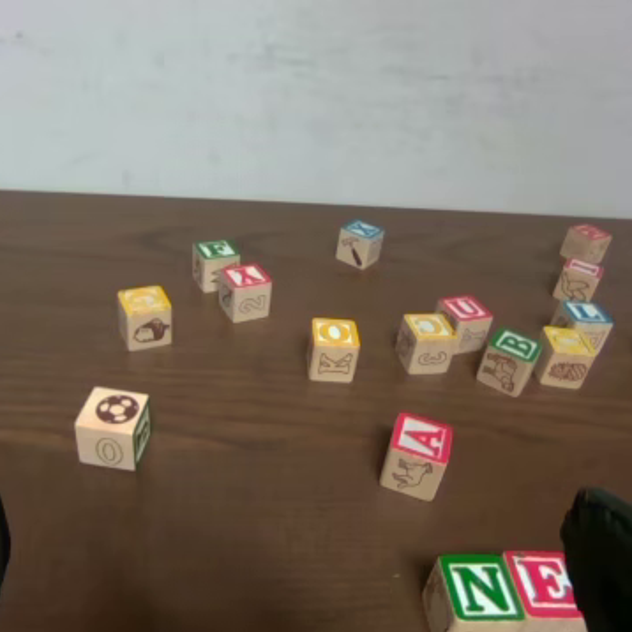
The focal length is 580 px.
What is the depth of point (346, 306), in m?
0.458
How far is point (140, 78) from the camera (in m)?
0.536
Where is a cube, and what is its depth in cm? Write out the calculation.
Pixel: (145, 306)
Endpoints: (141, 289), (149, 346)
Size in pixels = √((149 - 141)² + (346 - 289)²) = 58 px
Real size ≈ 3.9 cm
Distance = focal length · real size / size in pixels = 580 · 3.9 / 58 = 39.0 cm
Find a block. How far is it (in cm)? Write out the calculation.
Pixel: (113, 421)
Endpoints: (107, 467), (118, 390)
Size in pixels = √((118 - 107)² + (467 - 390)²) = 78 px
Real size ≈ 4.0 cm
Distance = focal length · real size / size in pixels = 580 · 4.0 / 78 = 29.7 cm
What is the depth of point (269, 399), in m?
0.358
